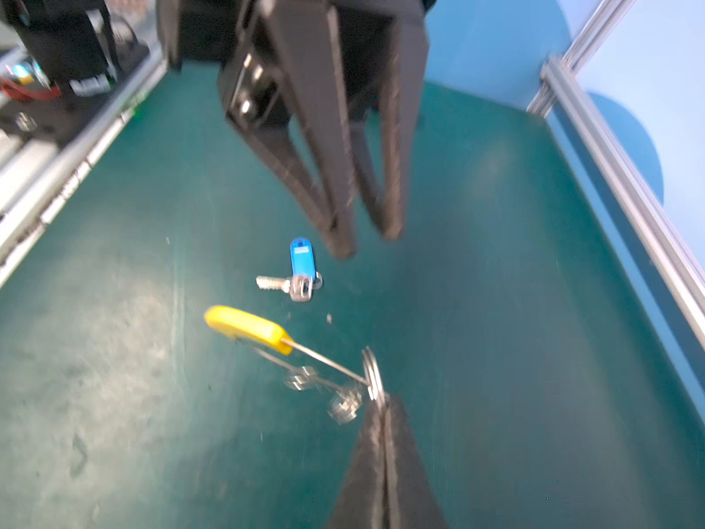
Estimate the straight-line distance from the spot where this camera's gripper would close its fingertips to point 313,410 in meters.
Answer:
0.18

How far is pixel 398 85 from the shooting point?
9.9cm

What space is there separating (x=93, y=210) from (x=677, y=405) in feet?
2.17

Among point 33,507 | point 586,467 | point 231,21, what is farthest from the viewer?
point 586,467

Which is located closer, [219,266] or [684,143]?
[219,266]

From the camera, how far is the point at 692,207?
0.37m

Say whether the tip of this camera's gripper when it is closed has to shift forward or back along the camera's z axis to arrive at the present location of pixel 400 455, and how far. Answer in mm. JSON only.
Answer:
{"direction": "back", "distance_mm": 27}

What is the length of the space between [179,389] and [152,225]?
0.501 feet

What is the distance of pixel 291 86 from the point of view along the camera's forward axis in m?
0.09

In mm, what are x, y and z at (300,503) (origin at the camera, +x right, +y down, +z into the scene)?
(-36, 159, 229)

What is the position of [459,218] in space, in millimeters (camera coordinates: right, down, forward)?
(150, -61, 400)

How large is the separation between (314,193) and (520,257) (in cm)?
36.6

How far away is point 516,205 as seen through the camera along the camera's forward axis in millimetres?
442

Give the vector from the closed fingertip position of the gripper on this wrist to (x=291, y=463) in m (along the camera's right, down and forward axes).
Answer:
(-0.052, 0.096, 0.141)

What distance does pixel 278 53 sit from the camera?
8.3cm

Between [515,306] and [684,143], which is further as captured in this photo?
[684,143]

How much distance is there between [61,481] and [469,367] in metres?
0.32

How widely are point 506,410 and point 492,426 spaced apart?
0.02 m

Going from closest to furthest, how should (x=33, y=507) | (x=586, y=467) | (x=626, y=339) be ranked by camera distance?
(x=33, y=507)
(x=586, y=467)
(x=626, y=339)

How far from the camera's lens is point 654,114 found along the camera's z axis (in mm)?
415

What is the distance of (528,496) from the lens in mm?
257

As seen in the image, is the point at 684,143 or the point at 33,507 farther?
the point at 684,143

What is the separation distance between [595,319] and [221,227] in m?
0.47

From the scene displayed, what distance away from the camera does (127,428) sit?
0.759 feet

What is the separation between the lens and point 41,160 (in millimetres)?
315

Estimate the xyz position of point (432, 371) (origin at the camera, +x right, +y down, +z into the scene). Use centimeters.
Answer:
(7.9, 9.6, 29.2)

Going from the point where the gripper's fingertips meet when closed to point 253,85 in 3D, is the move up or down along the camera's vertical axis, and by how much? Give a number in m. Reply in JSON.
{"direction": "up", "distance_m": 0.106}
